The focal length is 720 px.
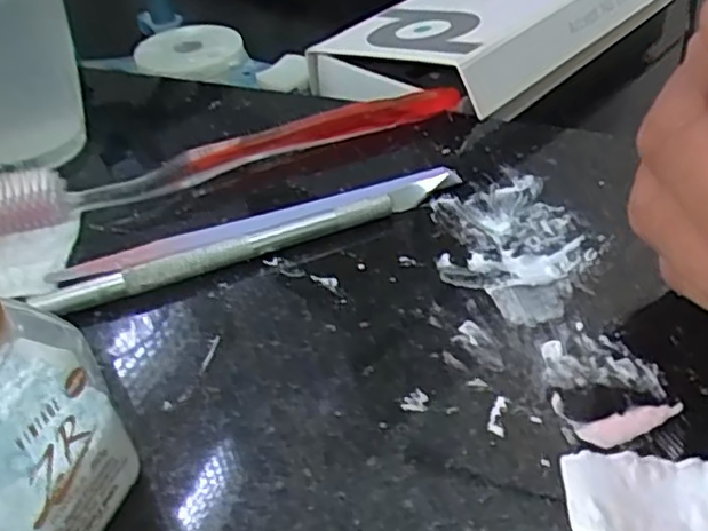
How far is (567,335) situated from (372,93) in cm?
16.9

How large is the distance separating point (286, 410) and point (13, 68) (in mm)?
164

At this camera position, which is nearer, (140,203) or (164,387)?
(164,387)

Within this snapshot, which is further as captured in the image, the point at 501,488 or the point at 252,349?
the point at 252,349

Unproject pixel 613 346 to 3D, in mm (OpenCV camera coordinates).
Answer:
(69, 21, 190)

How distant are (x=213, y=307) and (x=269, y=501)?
0.070 m

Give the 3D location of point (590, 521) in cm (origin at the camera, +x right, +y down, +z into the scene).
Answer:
(4.0, 4.3, 12.1)

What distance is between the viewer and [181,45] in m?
0.376

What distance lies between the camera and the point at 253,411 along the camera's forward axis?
0.183m

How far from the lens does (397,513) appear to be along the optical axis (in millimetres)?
159

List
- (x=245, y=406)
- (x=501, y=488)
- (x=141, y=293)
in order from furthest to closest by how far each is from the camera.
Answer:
(x=141, y=293) > (x=245, y=406) > (x=501, y=488)

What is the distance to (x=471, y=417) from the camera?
17.7 centimetres

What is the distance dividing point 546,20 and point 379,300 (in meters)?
0.172

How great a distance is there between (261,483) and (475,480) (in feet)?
0.161

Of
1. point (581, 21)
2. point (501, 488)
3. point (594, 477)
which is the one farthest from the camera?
point (581, 21)

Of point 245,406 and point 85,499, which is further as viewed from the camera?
point 245,406

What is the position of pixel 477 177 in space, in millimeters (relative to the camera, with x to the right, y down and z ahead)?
(44, -31, 254)

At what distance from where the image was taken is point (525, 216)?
0.236 meters

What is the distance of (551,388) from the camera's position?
0.182 metres

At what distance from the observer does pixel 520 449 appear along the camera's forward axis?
0.169m

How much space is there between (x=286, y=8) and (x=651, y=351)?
42.2 centimetres

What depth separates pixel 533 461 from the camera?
166 millimetres

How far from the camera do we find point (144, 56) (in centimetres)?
36.6
